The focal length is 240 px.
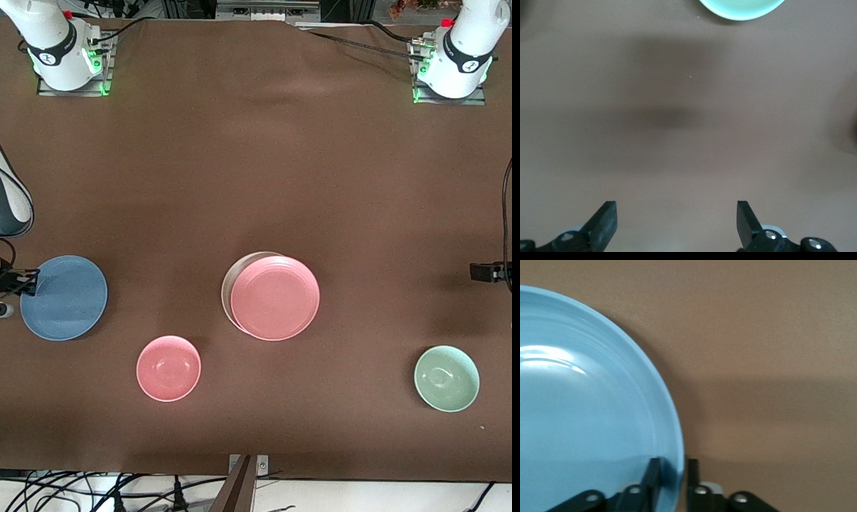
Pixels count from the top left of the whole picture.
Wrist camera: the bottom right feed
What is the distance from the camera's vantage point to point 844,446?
161 mm

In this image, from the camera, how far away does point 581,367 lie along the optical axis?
0.15 metres

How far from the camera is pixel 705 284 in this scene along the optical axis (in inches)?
6.00

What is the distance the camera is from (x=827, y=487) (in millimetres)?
165

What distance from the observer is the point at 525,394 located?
15.9 cm

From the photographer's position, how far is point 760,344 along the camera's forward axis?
6.12 inches

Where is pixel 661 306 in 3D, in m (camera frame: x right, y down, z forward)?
(-0.018, -0.052, 0.155)

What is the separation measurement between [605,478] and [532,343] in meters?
0.10

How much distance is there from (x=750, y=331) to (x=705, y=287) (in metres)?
0.04

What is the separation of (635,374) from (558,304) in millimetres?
59

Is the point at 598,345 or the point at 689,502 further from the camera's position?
the point at 598,345

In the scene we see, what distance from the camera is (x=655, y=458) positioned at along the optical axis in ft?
0.52

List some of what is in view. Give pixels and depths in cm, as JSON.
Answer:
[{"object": "blue plate", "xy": [574, 423], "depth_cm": 16.0}]

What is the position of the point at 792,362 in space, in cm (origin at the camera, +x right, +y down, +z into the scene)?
(7.0, -1.5, 15.6)

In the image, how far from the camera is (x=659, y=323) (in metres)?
0.16

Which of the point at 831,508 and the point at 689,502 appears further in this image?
the point at 831,508

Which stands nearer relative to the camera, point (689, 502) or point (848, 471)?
point (689, 502)

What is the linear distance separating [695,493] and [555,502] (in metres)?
0.11
